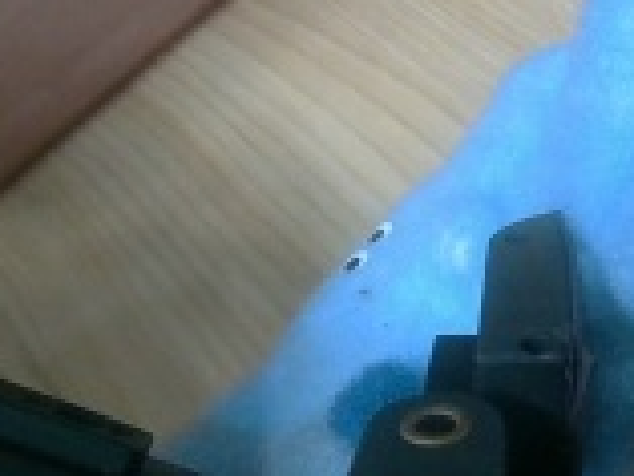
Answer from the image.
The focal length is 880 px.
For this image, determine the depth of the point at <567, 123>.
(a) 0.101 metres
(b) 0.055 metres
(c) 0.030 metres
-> a
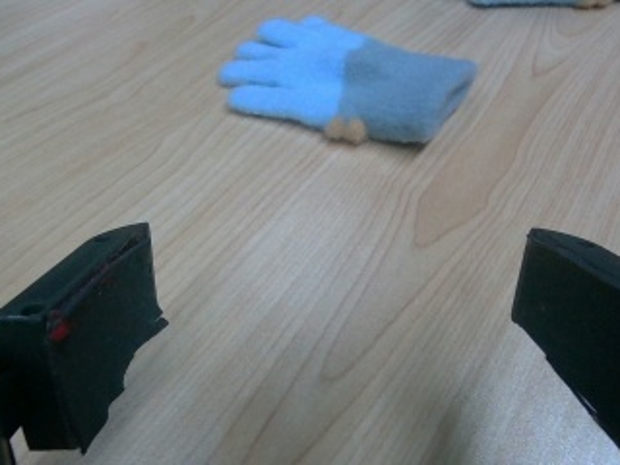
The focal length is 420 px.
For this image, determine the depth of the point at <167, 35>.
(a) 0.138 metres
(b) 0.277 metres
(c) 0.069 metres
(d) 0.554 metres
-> b
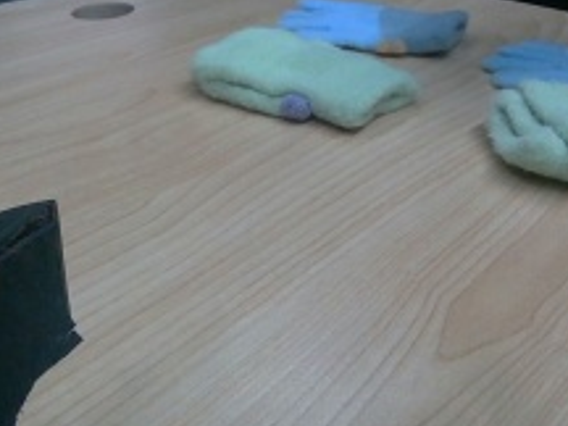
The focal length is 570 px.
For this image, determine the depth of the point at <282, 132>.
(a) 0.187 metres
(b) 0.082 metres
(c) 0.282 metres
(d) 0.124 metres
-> c
